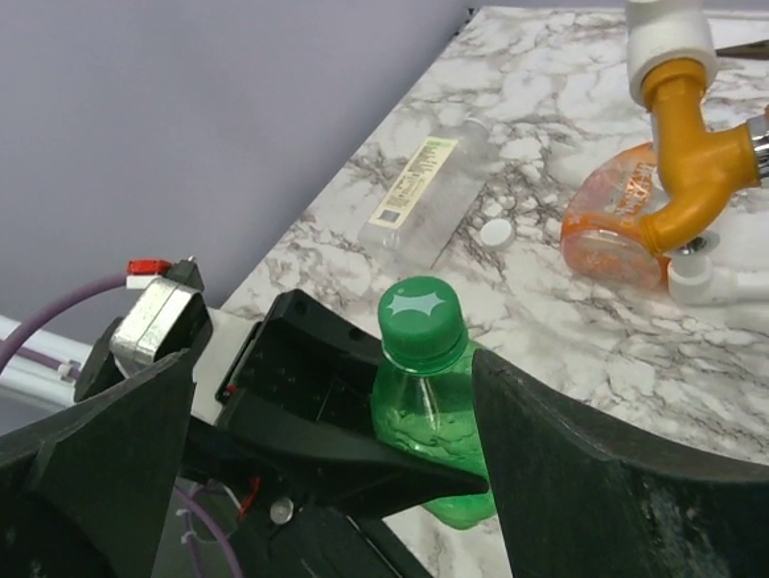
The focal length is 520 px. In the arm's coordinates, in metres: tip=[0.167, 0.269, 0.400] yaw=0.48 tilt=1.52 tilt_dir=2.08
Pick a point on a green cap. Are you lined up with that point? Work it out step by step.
Green cap: pixel (420, 319)
Going straight down, the gripper lands at: (574, 567)
Gap right in the image ≈ 0.019 m (as if seen from straight overhead; perspective puts the point's pixel left of the landing spot)
Gap up in the image ≈ 0.026 m
Image right, in the arm's axes = (cos(yaw), sin(yaw)) = (cos(0.48), sin(0.48)) = (0.887, 0.462)
Image up, in the arm's axes = (-sin(yaw), cos(yaw)) = (-0.462, 0.887)
Move = gap right · image right + gap up · image up = 0.019 · (0.887, 0.462) + 0.026 · (-0.462, 0.887) = (0.005, 0.032) m
Target = tip + move = (0.167, 0.269) + (0.005, 0.032) = (0.172, 0.301) m
Distance to move = √(0.005² + 0.032²) = 0.032 m
Lined up (within 0.02 m)? 0.032 ≥ 0.02, so no
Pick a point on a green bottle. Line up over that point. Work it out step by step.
Green bottle: pixel (423, 415)
Going straight down, the gripper lands at: (574, 567)
Gap right in the image ≈ -0.002 m
Gap up in the image ≈ 0.015 m
Image right, in the arm's axes = (cos(yaw), sin(yaw)) = (cos(0.48), sin(0.48)) = (0.887, 0.462)
Image up, in the arm's axes = (-sin(yaw), cos(yaw)) = (-0.462, 0.887)
Move = gap right · image right + gap up · image up = -0.002 · (0.887, 0.462) + 0.015 · (-0.462, 0.887) = (-0.009, 0.012) m
Target = tip + move = (0.167, 0.269) + (-0.009, 0.012) = (0.158, 0.281) m
Distance to move = √((-0.009)² + 0.012²) = 0.015 m
Lined up already (within 0.02 m)? 0.015 < 0.02, so yes
